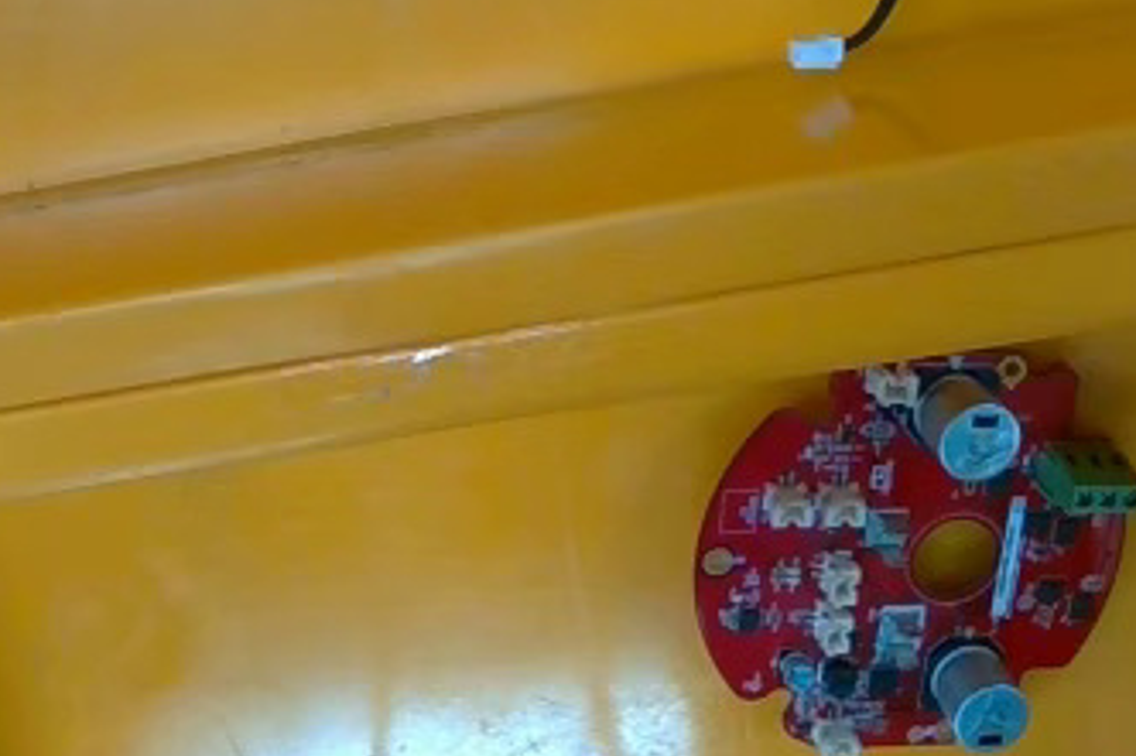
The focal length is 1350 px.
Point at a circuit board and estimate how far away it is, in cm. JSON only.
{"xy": [816, 562], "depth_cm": 26.9}
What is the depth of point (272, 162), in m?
0.255
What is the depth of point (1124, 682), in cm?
29.4
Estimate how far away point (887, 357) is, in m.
0.203
